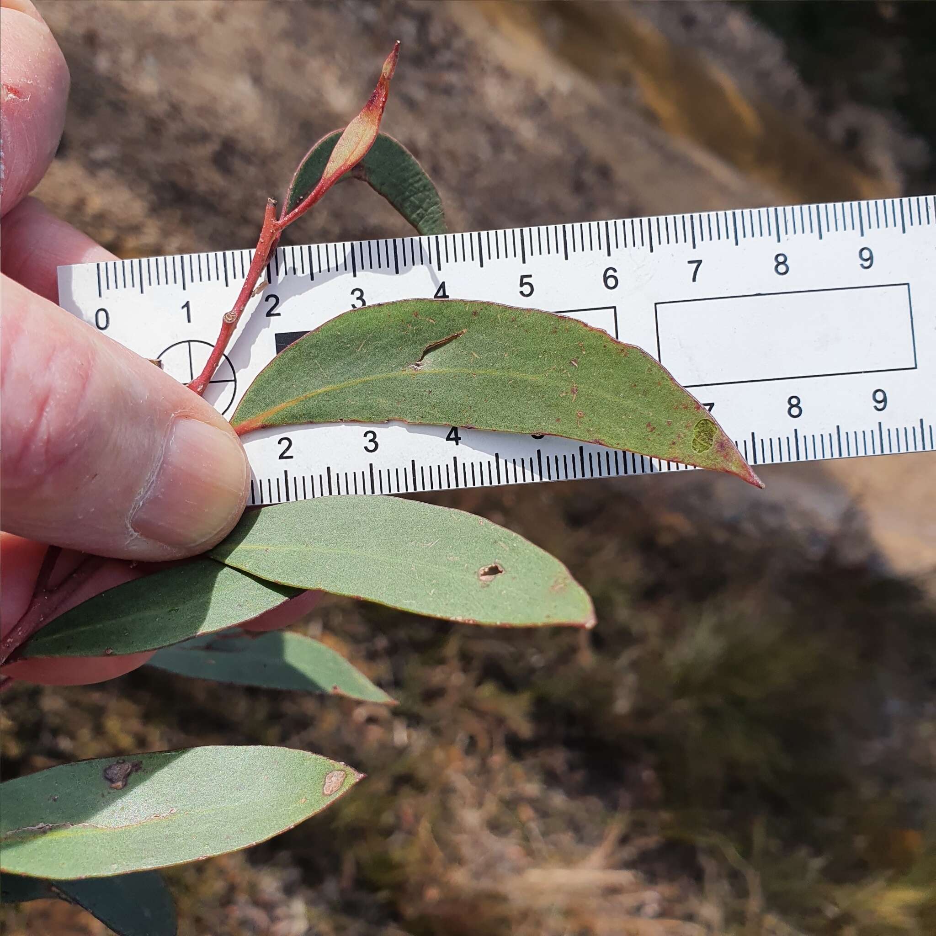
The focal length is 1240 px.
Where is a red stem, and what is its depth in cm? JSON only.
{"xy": [242, 298], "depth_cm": 14.3}
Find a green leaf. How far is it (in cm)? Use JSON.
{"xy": [486, 382], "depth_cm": 13.4}
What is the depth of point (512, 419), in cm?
13.4
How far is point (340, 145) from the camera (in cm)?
14.0
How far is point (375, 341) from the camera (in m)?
0.136
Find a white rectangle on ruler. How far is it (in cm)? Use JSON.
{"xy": [787, 335], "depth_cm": 15.3}
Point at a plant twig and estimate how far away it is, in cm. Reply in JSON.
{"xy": [275, 227], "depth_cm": 14.2}
